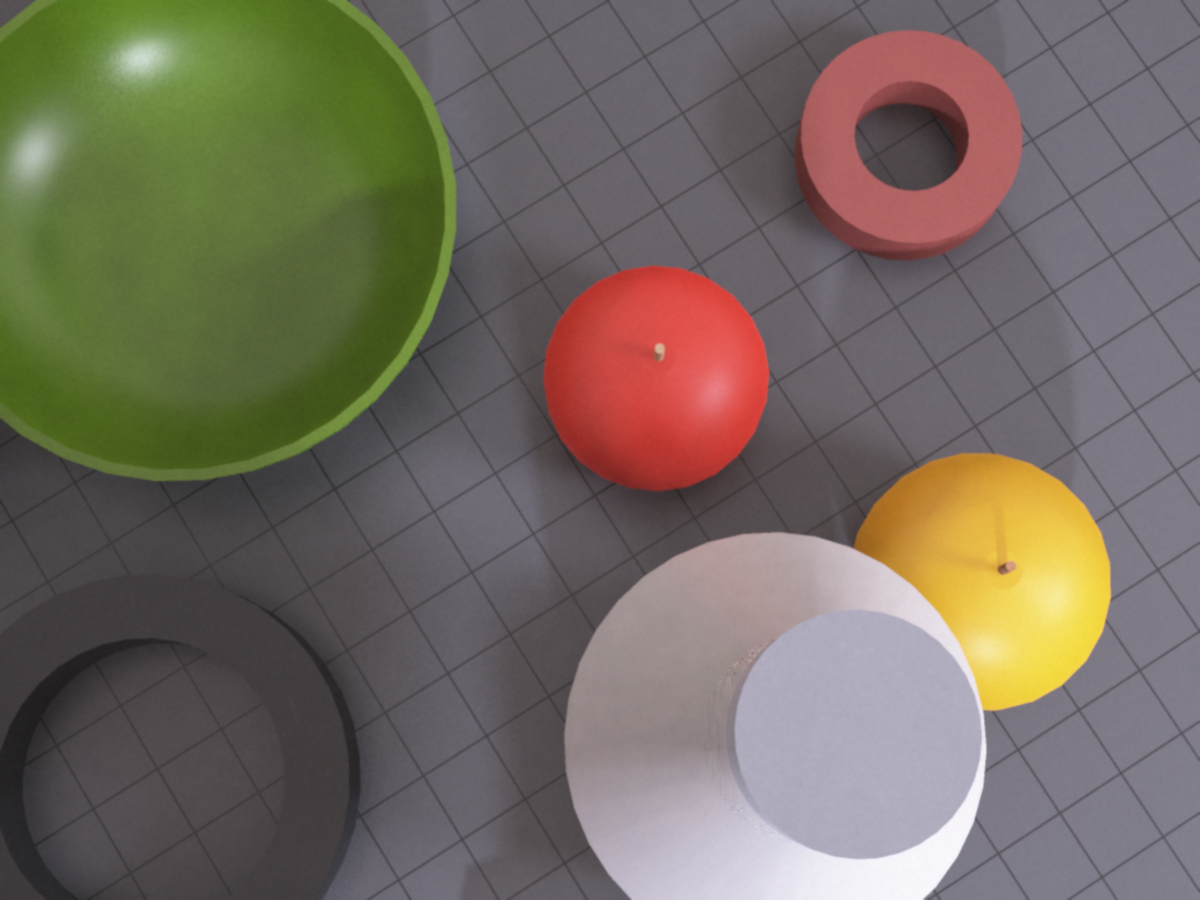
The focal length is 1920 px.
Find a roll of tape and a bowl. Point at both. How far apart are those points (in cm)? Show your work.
Roll of tape: at (935, 89), depth ≈ 54.2 cm
Bowl: at (210, 228), depth ≈ 55.0 cm
Difference across the image ≈ 20.9 cm
Depth difference = 55.0 - 54.2 = 0.8 cm
Total distance = √(difference across the image² + depth difference²) = √(20.9² + 0.8²) = 20.9 cm
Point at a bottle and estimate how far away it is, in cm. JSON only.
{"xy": [799, 734], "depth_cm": 23.3}
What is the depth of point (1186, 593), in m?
0.537
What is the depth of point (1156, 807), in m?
0.528
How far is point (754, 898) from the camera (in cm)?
31.6
